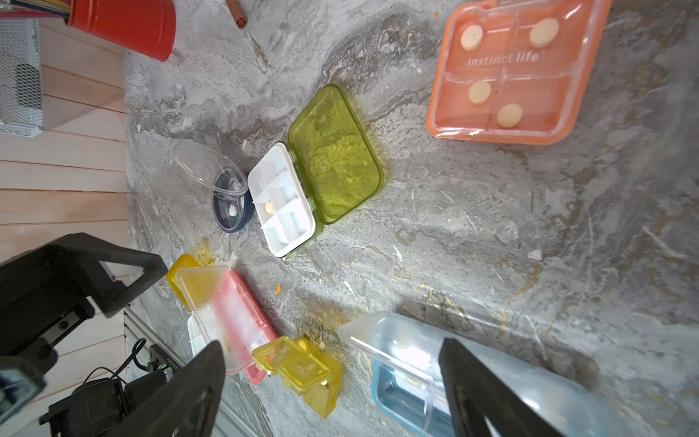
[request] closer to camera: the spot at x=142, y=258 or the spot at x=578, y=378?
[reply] The spot at x=578, y=378
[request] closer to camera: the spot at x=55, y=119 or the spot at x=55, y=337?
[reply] The spot at x=55, y=337
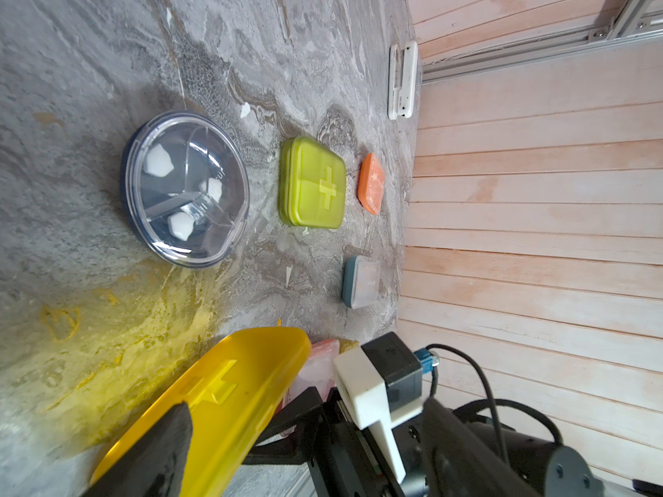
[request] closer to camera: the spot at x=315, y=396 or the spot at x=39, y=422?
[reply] The spot at x=39, y=422
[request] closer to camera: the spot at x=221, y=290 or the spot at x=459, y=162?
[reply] The spot at x=221, y=290
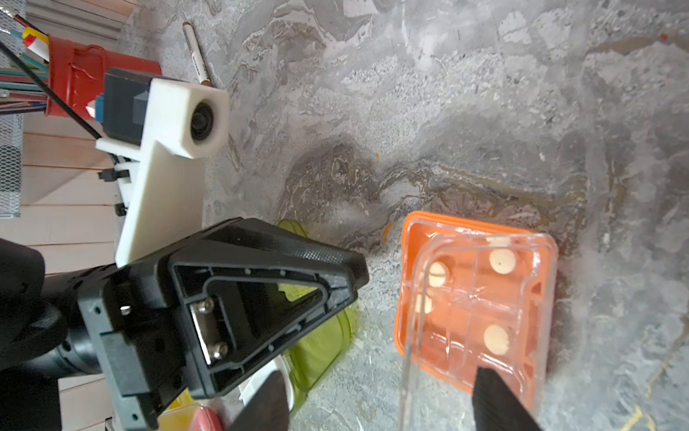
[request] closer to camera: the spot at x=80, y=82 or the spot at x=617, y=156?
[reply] The spot at x=617, y=156
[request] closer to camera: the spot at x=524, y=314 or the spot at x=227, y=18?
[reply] The spot at x=524, y=314
